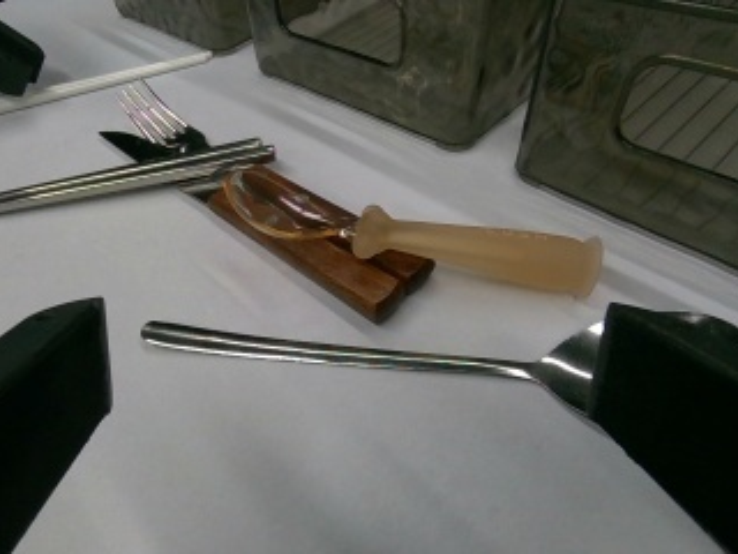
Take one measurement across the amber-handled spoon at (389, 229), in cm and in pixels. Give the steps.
True size ~ 13.4 cm
Opposite edges: (230, 197), (598, 272)
Apparent size = sqrt((598 - 230)**2 + (272 - 197)**2) = 376 px
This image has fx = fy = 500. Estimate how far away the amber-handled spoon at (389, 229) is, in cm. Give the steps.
Depth = focal length * true size / apparent size = 500 * 13.4 / 376 = 17.8 cm
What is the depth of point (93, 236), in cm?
22.5
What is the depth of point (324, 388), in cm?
15.9
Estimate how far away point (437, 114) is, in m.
0.223
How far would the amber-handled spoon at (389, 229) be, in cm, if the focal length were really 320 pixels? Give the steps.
Depth = focal length * true size / apparent size = 320 * 13.4 / 376 = 11.4 cm
